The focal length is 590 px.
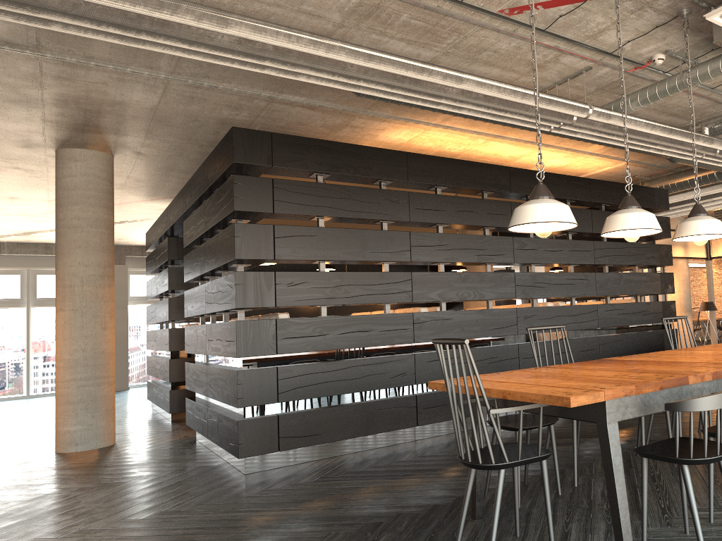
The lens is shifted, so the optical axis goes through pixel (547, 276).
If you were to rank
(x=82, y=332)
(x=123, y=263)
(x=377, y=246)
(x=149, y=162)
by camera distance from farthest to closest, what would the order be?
(x=123, y=263), (x=149, y=162), (x=82, y=332), (x=377, y=246)

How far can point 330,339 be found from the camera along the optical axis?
5.02m

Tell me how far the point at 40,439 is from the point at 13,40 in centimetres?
503

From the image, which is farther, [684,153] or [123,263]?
[123,263]

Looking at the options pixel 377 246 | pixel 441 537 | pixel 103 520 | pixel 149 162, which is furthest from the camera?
pixel 149 162

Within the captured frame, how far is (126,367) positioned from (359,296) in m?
10.4

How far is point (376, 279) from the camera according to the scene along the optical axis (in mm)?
5322

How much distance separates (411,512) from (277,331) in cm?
213

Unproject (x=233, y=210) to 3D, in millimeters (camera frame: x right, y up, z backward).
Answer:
(-2489, 524, -4646)

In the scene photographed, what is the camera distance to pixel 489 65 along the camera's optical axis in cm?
464

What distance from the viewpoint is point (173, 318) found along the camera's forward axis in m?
7.40

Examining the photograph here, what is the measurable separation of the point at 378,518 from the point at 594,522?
125 centimetres

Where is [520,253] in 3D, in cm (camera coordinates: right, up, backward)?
(-29, 25, -641)

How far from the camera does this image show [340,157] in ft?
17.1

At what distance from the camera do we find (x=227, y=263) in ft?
15.9

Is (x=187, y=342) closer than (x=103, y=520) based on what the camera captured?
No

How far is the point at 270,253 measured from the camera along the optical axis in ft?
15.6

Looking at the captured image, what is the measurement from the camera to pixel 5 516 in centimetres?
381

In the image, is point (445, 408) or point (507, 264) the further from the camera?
point (507, 264)

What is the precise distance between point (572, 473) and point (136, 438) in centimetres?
527

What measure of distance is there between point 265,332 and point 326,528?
202 cm

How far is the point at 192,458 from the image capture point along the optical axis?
17.2ft

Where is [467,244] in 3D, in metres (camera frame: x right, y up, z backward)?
(-0.82, 0.33, -5.97)
